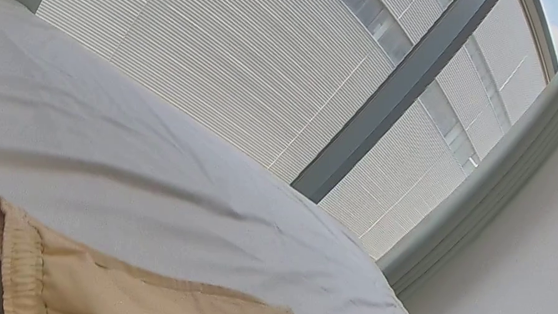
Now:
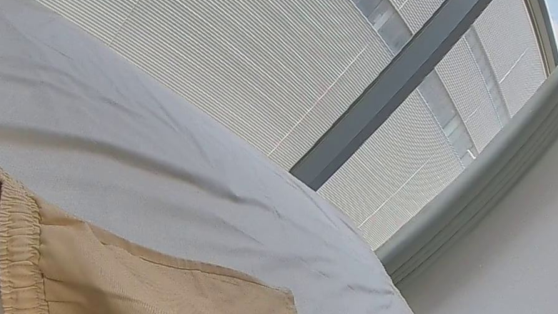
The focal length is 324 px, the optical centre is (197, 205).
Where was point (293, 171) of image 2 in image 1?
[295, 184]
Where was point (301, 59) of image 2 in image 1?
[301, 73]
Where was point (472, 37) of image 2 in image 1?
[472, 46]
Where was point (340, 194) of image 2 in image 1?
[342, 205]
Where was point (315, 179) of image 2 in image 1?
[317, 190]
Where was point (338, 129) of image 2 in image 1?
[339, 142]
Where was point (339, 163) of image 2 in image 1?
[341, 176]
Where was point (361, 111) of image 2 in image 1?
[361, 124]
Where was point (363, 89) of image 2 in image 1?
[363, 101]
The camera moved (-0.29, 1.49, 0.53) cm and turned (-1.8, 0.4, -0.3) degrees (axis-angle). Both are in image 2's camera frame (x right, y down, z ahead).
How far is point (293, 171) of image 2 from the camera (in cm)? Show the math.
Same point in image 1: (295, 184)
Lens distortion: small
With the camera's turn undone = (295, 184) rotated by (1.8, -0.4, 0.3) degrees = (293, 174)
Shift in y = 174 − 171 = 3 px, too small to triangulate
Depth by eye ≈ 153.0 cm
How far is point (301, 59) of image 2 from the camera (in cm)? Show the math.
Same point in image 1: (301, 73)
Lens distortion: too large to triangulate
Depth by eye ≈ 122.8 cm
